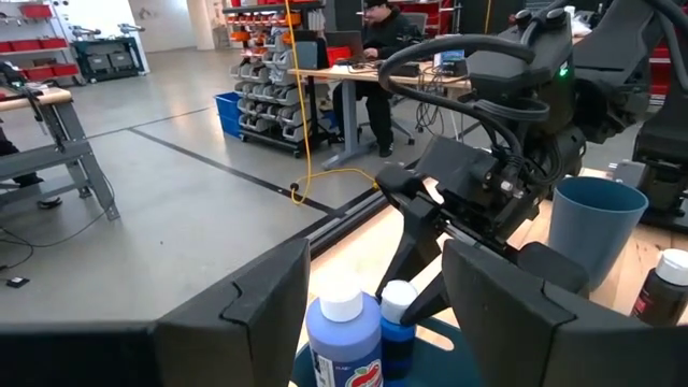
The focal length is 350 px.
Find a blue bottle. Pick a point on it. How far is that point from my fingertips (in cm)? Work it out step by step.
Where the fingertips would meet: pixel (379, 257), depth ≈ 11.0 cm
Blue bottle: pixel (342, 315), depth ≈ 21.1 cm
Forward = object depth − fingertip depth = 21.1 − 11.0 = 10.1 cm
Right of the fingertips ≈ -1.3 cm
Down from the fingertips ≈ 5.3 cm
Straight-line distance = √(forward² + right² + down²) = √(10.1² + (-1.3)² + 5.3²) = 11.5 cm
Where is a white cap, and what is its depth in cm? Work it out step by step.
Pixel: (400, 294)
Edge pixels: (383, 291), (408, 308)
Span in pixels = √((408 − 383)² + (308 − 291)²) = 30 px
Actual span ≈ 2.2 cm
Depth = focal length × actual span / span in pixels = 350 × 2.2 / 30 = 25.7 cm
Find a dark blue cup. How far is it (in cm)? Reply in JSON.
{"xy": [588, 238], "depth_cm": 36.7}
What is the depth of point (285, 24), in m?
2.685
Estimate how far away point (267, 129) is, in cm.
335.5
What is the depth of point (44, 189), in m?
2.339
